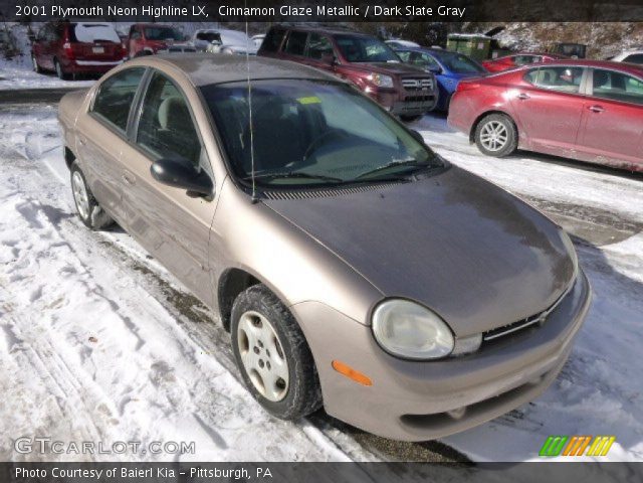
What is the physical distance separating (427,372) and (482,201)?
52.3 inches

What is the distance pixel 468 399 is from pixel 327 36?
917 cm

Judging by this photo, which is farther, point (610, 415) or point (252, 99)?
point (252, 99)

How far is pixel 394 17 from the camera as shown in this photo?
3102cm

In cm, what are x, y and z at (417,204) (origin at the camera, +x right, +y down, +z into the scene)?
(52, -20, 285)

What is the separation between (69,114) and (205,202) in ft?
8.54

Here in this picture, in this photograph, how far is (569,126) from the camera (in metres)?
7.28

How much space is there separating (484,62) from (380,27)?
55.7 feet

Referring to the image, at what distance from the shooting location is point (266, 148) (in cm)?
300

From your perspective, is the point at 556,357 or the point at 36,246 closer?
the point at 556,357

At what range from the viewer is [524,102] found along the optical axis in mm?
7676

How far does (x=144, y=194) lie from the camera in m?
3.41

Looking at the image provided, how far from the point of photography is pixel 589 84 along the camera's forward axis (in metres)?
7.24

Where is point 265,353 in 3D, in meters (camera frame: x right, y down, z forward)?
(-0.27, 0.55, 2.58)

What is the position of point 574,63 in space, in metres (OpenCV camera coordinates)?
(3.59, -2.52, 7.49)

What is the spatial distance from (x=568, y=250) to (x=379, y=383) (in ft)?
4.76

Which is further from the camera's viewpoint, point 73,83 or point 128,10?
point 128,10

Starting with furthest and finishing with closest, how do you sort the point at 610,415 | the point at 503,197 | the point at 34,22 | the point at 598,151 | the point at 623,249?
the point at 34,22, the point at 598,151, the point at 623,249, the point at 503,197, the point at 610,415

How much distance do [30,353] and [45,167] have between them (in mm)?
4141

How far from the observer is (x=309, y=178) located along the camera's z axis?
9.59 feet

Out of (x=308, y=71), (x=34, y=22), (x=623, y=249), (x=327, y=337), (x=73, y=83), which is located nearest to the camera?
(x=327, y=337)

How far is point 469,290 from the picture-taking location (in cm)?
228

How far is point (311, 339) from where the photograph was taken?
227 cm
